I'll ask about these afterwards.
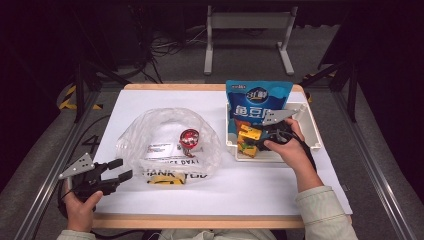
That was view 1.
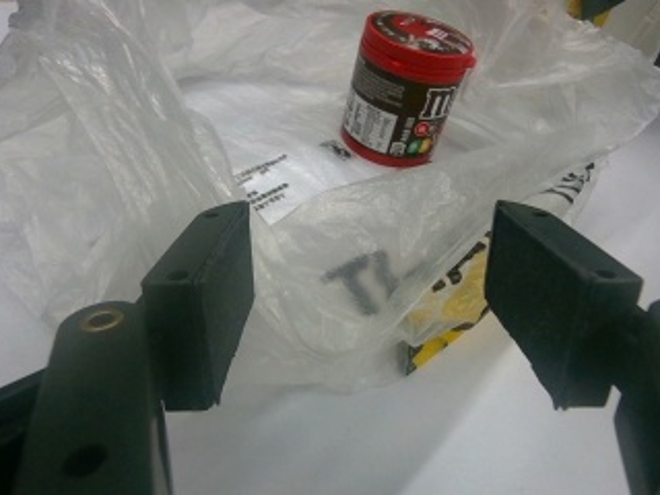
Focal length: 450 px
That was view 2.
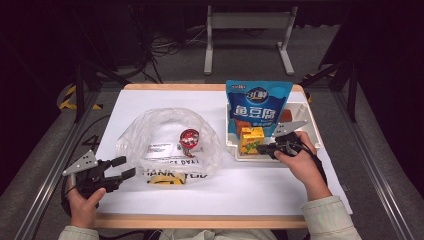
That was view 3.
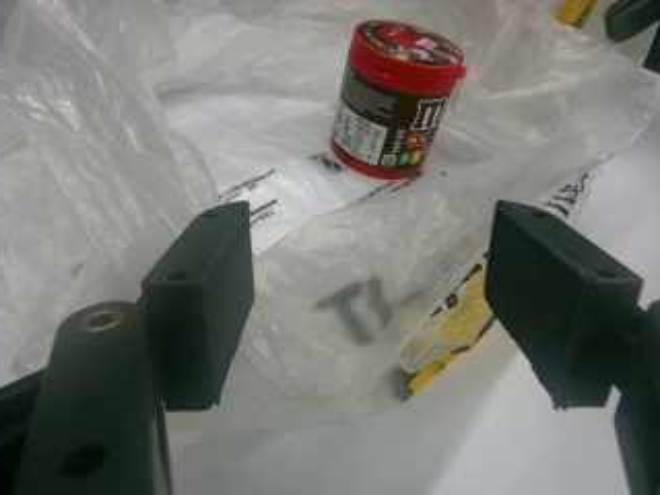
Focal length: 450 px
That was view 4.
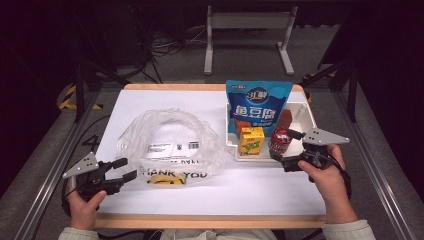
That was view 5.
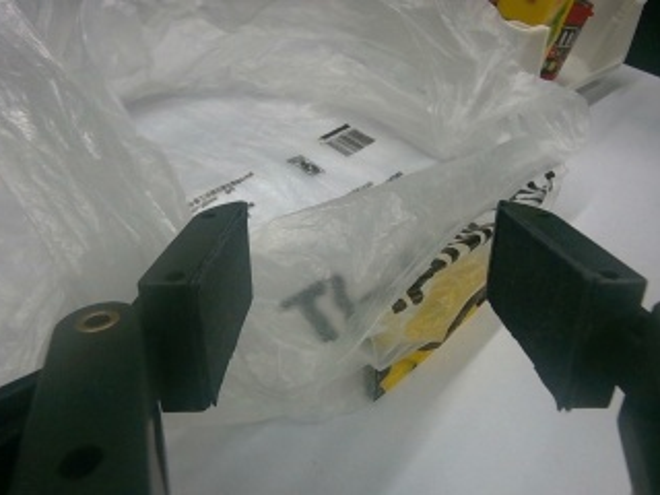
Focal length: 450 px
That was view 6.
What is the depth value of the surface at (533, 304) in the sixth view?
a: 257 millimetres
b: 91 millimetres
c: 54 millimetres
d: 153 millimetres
b: 91 millimetres
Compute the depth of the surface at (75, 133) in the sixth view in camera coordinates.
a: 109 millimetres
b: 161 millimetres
a: 109 millimetres
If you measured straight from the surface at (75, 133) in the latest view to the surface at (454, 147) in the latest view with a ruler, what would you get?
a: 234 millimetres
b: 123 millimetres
a: 234 millimetres
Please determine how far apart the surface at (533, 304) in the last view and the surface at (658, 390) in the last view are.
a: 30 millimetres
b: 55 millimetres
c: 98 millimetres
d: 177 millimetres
a: 30 millimetres
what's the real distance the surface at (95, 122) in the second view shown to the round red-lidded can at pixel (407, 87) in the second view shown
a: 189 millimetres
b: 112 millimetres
a: 189 millimetres
